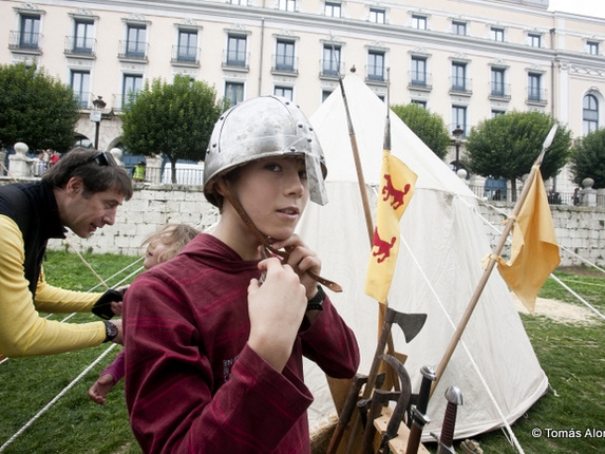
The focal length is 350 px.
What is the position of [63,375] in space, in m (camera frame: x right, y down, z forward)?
(-2.67, 1.66, 3.93)

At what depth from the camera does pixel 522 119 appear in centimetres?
1981

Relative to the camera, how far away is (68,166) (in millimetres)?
1920

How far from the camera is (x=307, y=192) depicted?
1.14 m

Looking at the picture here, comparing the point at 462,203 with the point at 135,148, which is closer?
the point at 462,203

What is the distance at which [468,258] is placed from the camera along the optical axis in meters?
3.42

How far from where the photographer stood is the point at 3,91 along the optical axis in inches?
603

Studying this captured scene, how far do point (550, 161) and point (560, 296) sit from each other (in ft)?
44.5

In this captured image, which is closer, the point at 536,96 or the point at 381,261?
the point at 381,261

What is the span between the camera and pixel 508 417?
10.5 ft

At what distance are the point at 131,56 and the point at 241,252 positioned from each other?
83.6ft

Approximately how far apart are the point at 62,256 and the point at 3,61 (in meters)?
18.2

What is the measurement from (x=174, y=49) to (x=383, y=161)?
24.6 metres

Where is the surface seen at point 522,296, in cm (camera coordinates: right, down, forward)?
(162, 51, 260)

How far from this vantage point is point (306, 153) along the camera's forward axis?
1.05 metres

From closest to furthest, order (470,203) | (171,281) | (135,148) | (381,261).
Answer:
1. (171,281)
2. (381,261)
3. (470,203)
4. (135,148)

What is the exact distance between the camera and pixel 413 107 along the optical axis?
20.8m

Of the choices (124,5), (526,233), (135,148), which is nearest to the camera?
(526,233)

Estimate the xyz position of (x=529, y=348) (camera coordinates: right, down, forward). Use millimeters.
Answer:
(2359, 1270, 3659)

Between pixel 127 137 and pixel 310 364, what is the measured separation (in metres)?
16.6

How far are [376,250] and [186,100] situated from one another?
16.7 meters

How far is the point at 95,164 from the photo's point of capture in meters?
1.98

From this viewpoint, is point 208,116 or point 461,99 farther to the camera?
point 461,99
